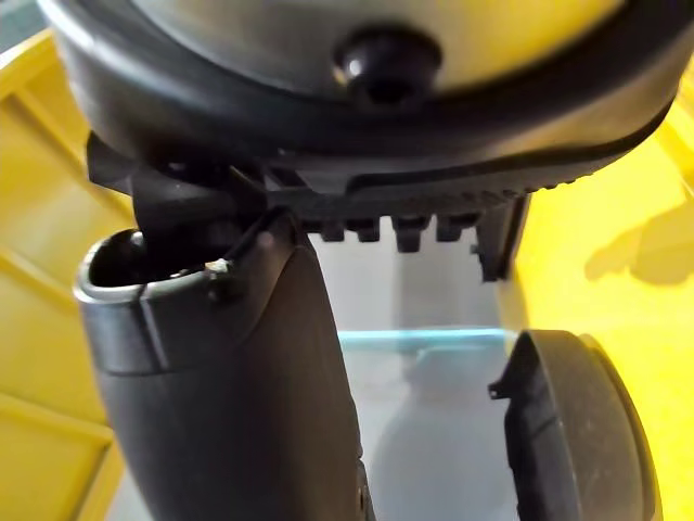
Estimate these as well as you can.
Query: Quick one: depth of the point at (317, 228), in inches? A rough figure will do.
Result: 4 inches
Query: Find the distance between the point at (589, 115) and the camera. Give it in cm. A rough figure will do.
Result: 5 centimeters
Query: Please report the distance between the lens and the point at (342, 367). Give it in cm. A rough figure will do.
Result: 9 centimeters
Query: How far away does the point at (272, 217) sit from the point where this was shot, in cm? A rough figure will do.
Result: 7 centimeters
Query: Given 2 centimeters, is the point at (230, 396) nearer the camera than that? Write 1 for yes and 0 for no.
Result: 0
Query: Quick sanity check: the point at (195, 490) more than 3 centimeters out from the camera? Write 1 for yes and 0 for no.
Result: 1
